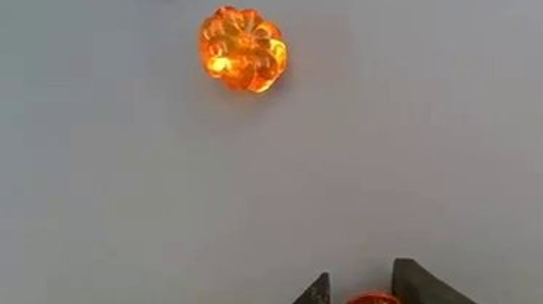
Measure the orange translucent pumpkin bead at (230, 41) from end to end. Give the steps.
Actual span ≈ 2.3 cm
Edges: (202, 24), (281, 73)
Apparent span = √((281 - 202)² + (73 - 24)²) = 93 px
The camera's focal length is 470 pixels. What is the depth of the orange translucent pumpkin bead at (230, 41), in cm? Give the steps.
Distance = focal length · actual span / apparent span = 470 · 2.3 / 93 = 11.6 cm
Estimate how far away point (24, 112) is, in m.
0.127
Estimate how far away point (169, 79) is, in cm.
12.6
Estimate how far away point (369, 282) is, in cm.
10.6
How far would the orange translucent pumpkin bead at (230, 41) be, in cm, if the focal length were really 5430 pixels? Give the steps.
Distance = focal length · actual span / apparent span = 5430 · 2.3 / 93 = 134.3 cm
